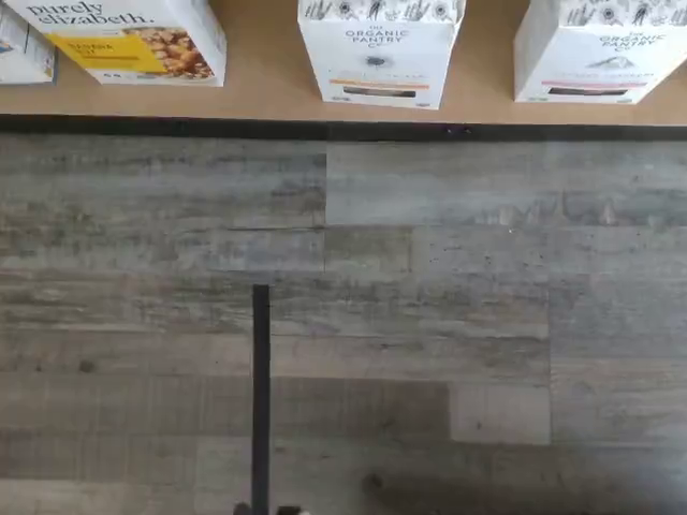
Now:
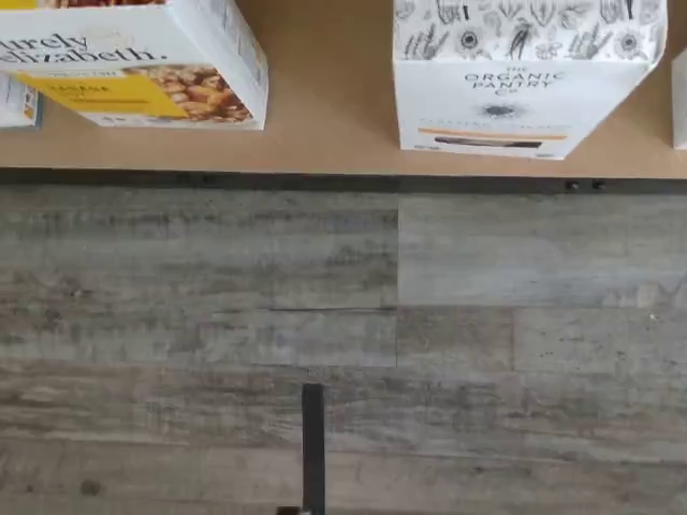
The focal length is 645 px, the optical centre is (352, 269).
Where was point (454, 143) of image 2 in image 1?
[357, 93]
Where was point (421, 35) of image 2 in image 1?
[315, 5]
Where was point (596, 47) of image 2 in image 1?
[421, 13]
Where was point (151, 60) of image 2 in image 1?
[143, 23]
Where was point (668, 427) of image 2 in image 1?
[521, 311]
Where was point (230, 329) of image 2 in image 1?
[197, 245]
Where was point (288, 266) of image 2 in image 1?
[242, 196]
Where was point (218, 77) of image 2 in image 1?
[188, 38]
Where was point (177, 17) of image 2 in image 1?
out of view
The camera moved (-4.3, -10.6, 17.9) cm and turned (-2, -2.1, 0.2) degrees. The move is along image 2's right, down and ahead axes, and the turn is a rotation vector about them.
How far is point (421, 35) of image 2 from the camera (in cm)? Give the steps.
Match in image 1: (315, 5)
Lens distortion: small
Corrected for the turn = (315, 5) rotated by (2, 2.1, -0.2) degrees = (337, -21)
Shift in x = 337 - 421 = -84 px
Pixels from centre = 337 - 352 = -15 px
Depth = (focal length * move right - pixels from centre * move ahead) / shift = (645 * (-4.3) - (-15) * 17.9) / (-84) = (-2773.5 - (-268.5)) / (-84) = -2505 / (-84) = 29.8 cm
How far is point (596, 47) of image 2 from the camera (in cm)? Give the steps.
Match in image 1: (421, 13)
Lens distortion: small
Corrected for the turn = (421, 13) rotated by (2, 2.1, -0.2) degrees = (445, -15)
Shift in x = 445 - 596 = -151 px
Pixels from centre = 445 - 352 = 93 px
Depth = (focal length * move right - pixels from centre * move ahead) / shift = (645 * (-4.3) - 93 * 17.9) / (-151) = (-2773.5 - 1664.7) / (-151) = -4438.2 / (-151) = 29.4 cm
